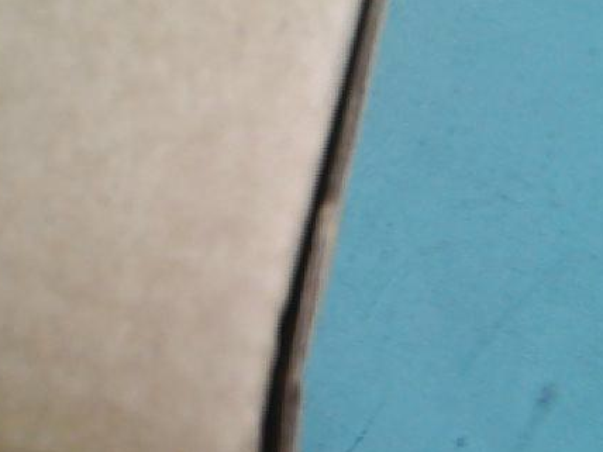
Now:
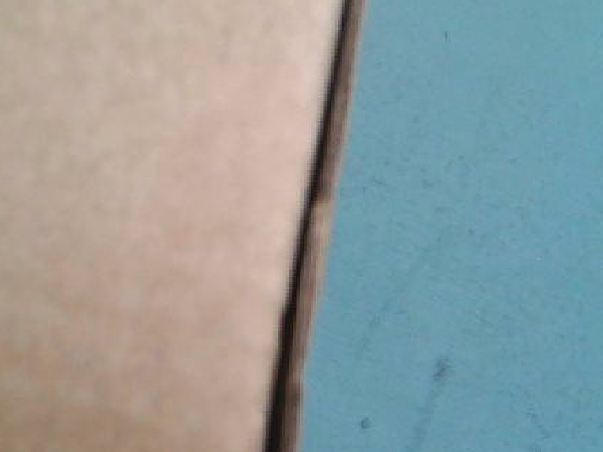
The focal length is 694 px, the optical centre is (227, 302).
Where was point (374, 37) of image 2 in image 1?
[515, 45]
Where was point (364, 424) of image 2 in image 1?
[459, 442]
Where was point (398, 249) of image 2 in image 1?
[515, 268]
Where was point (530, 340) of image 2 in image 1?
out of view
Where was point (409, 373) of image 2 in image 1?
[512, 396]
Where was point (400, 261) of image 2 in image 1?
[516, 280]
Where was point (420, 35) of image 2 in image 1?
[563, 48]
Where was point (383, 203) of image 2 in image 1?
[505, 218]
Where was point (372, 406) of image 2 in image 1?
[470, 424]
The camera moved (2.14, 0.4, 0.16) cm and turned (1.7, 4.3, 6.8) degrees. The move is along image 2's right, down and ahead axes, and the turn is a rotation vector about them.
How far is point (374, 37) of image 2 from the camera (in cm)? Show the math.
Match in image 1: (515, 45)
Lens distortion: small
Corrected for the turn = (515, 45) rotated by (-1.7, -4.3, -6.8) degrees = (423, 46)
Shift in x = 423 - 374 = 49 px
Pixels from centre = 423 - 227 = 196 px
Depth = (focal length * move right - pixels from centre * move ahead) / shift = (694 * 2.14 - 196 * 0.16) / 49 = (1485.16 - 31.36) / 49 = 1453.8 / 49 = 29.7 cm
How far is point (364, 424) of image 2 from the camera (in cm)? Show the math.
Match in image 1: (459, 442)
Lens distortion: small
Corrected for the turn = (459, 442) rotated by (-1.7, -4.3, -6.8) degrees = (419, 435)
Shift in x = 419 - 364 = 55 px
Pixels from centre = 419 - 227 = 192 px
Depth = (focal length * move right - pixels from centre * move ahead) / shift = (694 * 2.14 - 192 * 0.16) / 55 = (1485.16 - 30.72) / 55 = 1454.44 / 55 = 26.4 cm
